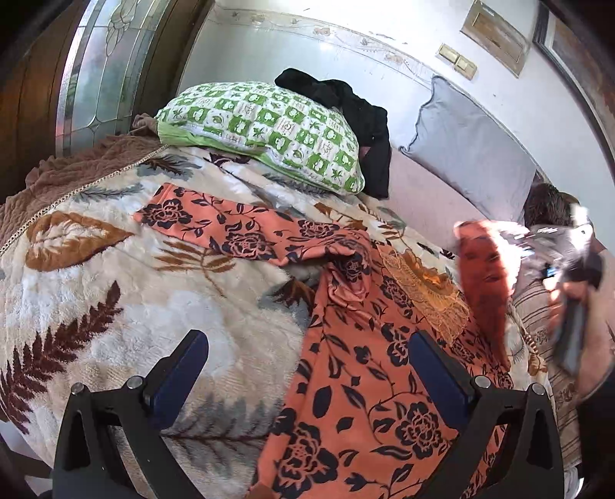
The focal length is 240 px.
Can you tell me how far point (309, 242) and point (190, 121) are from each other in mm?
365

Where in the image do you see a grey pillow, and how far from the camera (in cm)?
(473, 150), 60.6 cm

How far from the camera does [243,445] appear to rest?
13.4 cm

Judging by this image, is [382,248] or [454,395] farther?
[382,248]

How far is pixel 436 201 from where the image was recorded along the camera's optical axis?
2.031ft

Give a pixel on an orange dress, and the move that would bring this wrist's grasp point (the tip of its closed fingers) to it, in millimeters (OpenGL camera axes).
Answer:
(365, 388), offset (62, -94, -84)

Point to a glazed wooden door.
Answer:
(96, 73)

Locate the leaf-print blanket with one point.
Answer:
(115, 307)

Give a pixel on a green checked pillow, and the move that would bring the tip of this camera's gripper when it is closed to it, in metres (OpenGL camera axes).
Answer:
[265, 127], offset (-0.083, 0.316, -0.291)

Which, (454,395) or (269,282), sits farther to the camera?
(269,282)

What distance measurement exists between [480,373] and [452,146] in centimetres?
70.2

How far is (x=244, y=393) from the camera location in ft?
0.549

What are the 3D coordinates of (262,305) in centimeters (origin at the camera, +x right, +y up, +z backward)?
(-4.7, -4.5, -24.7)

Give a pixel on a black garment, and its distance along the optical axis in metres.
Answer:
(358, 111), 0.555 metres

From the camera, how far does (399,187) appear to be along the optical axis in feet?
2.002

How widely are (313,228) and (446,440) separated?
0.372 meters

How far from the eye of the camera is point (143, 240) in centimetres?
23.3

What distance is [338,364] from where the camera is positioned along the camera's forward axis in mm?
222

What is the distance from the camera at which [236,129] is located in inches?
16.27

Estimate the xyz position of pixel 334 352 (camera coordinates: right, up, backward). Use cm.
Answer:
(2.9, -9.1, -23.1)

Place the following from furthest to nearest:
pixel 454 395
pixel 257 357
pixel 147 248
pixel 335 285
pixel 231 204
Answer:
1. pixel 231 204
2. pixel 335 285
3. pixel 147 248
4. pixel 257 357
5. pixel 454 395

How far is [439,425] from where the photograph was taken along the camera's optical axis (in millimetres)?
202

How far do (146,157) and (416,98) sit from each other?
89.8 cm
